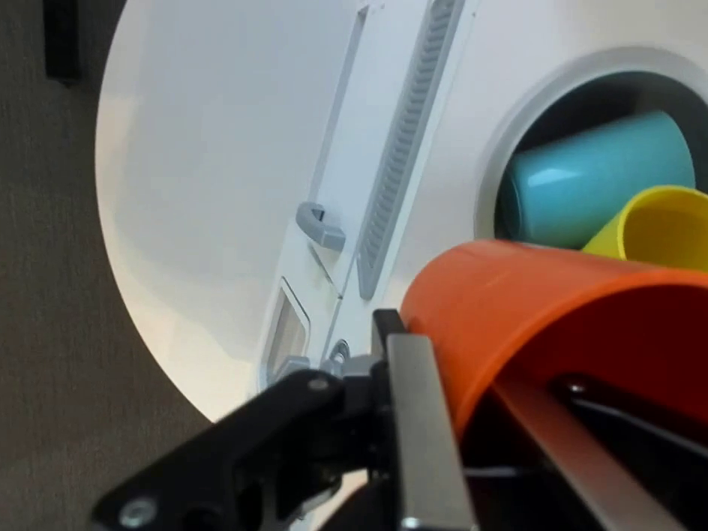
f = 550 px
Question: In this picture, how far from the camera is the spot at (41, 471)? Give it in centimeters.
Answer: 149.5 cm

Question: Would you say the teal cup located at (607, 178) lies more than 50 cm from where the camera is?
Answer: nope

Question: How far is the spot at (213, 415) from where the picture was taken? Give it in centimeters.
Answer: 77.8 cm

